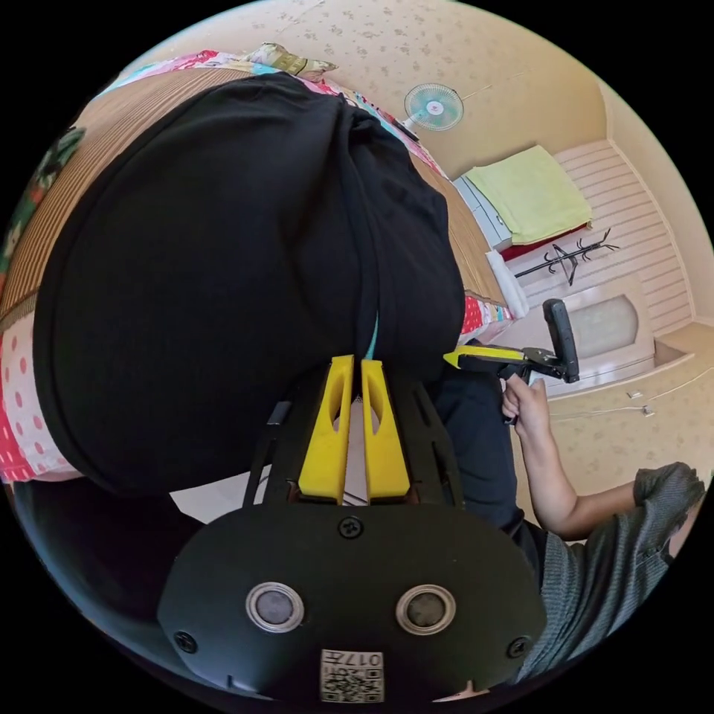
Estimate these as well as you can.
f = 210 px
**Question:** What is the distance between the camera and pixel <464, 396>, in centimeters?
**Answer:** About 38.3 centimeters

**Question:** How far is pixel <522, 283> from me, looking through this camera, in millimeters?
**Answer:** About 1645 millimeters

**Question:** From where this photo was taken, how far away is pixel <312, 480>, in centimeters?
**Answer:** About 6.3 centimeters

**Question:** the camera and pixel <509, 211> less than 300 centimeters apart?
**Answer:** Yes

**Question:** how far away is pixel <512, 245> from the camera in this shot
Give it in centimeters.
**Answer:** About 142.4 centimeters

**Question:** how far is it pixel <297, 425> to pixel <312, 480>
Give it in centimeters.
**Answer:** About 2.5 centimeters

